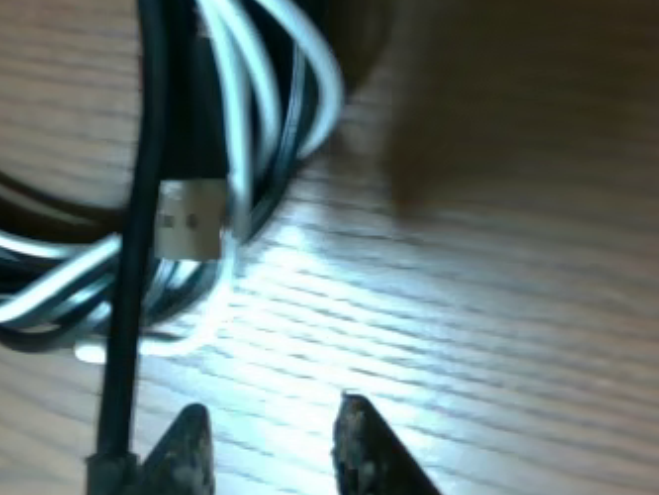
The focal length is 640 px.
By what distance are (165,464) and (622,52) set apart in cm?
9.3

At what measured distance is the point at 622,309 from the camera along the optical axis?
122 millimetres

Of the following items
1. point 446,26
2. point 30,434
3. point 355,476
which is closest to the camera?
point 355,476

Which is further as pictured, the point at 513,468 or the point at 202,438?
the point at 513,468

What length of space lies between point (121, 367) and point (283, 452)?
0.181 feet

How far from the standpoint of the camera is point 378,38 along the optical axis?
112mm

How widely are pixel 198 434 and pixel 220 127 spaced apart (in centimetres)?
5.5

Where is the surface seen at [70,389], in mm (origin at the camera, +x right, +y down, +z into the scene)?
(-63, 34, 150)

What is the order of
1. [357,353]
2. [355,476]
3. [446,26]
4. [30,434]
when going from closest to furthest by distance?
1. [355,476]
2. [446,26]
3. [357,353]
4. [30,434]

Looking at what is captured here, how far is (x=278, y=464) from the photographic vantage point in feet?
0.484

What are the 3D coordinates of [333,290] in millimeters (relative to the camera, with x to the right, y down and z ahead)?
(0, 8, 130)

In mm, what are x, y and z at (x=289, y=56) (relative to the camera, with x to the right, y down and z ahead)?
(-7, -33, 111)

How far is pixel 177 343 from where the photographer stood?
0.138 metres

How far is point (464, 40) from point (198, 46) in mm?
46

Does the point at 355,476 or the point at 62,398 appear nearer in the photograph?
the point at 355,476

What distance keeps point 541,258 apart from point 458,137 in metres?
0.027

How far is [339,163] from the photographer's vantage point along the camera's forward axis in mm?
120

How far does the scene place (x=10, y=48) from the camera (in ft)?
0.399

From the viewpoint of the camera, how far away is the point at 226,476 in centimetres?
15.1

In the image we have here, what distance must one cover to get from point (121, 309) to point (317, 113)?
0.049 metres

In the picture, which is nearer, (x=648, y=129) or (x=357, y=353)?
(x=648, y=129)

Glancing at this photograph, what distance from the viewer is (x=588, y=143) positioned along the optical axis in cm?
11.3

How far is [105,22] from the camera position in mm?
117
